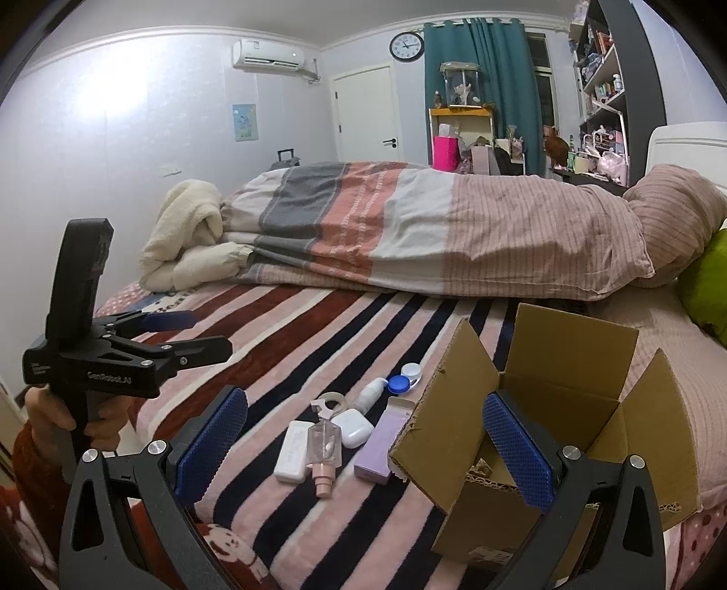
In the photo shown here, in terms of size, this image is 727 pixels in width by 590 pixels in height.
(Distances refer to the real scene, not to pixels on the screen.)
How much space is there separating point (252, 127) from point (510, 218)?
2.723 m

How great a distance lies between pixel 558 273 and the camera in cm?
42.0

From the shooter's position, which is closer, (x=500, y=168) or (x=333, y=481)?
(x=333, y=481)

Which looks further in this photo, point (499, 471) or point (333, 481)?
point (333, 481)

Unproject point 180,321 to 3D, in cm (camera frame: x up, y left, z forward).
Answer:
(-1.2, 18.2, 23.9)

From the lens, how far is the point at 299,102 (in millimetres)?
2512

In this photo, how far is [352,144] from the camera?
3086 millimetres

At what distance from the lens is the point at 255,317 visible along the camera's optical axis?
1.901 ft

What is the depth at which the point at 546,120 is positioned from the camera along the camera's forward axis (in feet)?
6.000

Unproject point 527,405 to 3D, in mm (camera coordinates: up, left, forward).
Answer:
(-98, -169, 237)

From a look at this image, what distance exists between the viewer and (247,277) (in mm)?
725

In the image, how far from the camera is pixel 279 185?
76.4cm

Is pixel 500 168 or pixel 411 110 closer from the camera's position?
pixel 500 168

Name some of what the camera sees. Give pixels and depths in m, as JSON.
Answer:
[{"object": "brown cardboard box", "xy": [568, 409], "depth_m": 0.210}]

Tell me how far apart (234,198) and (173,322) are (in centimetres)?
70.9

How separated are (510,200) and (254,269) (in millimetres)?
663

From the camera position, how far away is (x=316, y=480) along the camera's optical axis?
0.253 m

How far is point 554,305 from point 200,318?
32.33 inches
